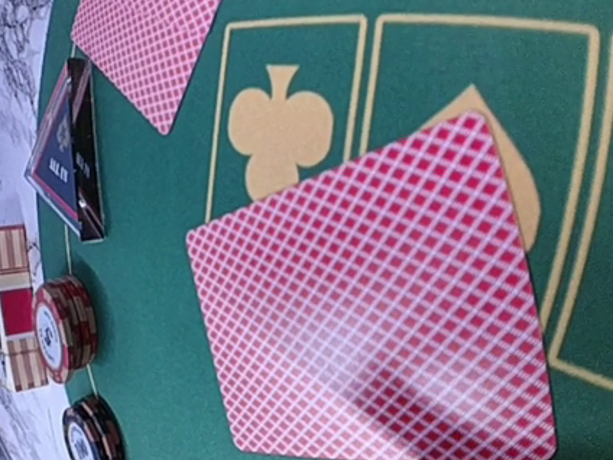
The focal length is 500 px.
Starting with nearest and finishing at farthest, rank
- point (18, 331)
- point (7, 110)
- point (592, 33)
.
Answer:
point (592, 33) < point (18, 331) < point (7, 110)

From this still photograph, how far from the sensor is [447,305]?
8.9 cm

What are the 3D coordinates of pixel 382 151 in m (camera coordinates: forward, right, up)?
(0.095, 0.015, 0.015)

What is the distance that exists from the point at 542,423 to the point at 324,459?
0.178 feet

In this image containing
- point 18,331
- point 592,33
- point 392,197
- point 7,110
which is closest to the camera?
point 592,33

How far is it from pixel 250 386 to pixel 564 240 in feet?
0.281

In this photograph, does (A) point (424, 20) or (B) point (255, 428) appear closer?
(A) point (424, 20)

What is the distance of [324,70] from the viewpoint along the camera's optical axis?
0.102 m

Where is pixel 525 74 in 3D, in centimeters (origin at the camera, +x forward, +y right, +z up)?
(7.6, 3.7, 2.6)

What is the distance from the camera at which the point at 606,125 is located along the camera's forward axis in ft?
0.223

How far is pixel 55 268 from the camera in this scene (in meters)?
0.206

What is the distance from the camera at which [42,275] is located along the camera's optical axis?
225mm

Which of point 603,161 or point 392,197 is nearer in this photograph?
point 603,161

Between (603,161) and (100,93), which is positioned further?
(100,93)

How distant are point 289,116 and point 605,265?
72 millimetres

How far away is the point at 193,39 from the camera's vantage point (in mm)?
129

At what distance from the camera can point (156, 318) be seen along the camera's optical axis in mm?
152

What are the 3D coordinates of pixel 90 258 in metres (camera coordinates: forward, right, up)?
(0.180, -0.083, -0.011)

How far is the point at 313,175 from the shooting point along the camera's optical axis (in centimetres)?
10.7

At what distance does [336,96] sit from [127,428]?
148mm

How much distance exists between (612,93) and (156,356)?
144mm

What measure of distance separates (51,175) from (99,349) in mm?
73

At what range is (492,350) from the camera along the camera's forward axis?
0.273 ft
